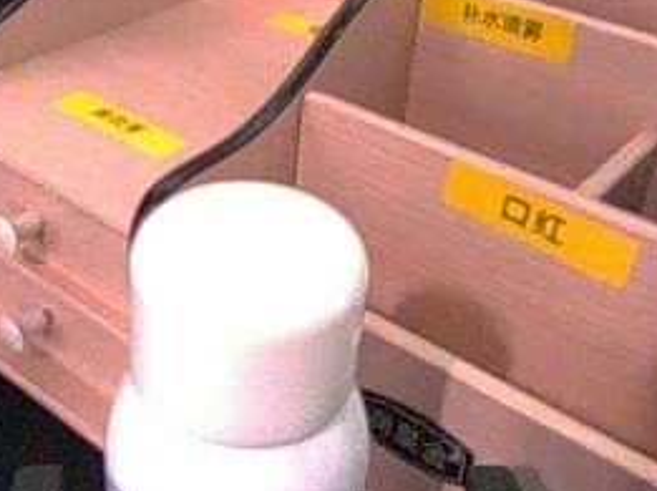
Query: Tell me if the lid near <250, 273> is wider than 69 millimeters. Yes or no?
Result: No.
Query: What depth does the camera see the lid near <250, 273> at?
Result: About 141 millimeters.
